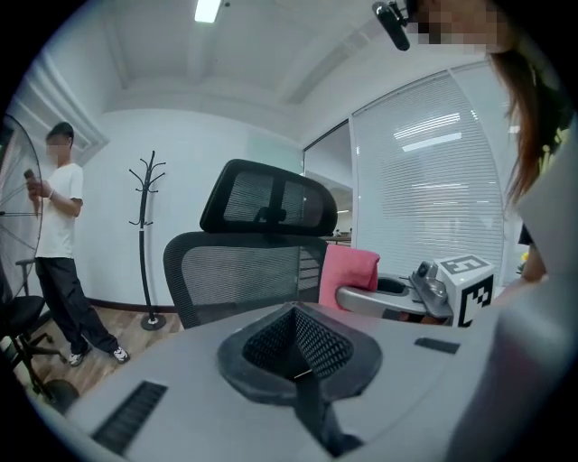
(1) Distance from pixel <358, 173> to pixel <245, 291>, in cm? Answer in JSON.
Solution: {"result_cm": 132.8}
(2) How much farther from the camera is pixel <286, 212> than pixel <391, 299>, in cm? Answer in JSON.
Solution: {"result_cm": 25.7}
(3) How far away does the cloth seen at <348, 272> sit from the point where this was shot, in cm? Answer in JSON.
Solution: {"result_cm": 14.8}
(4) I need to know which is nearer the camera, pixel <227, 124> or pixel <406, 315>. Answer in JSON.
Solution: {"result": "pixel <406, 315>"}
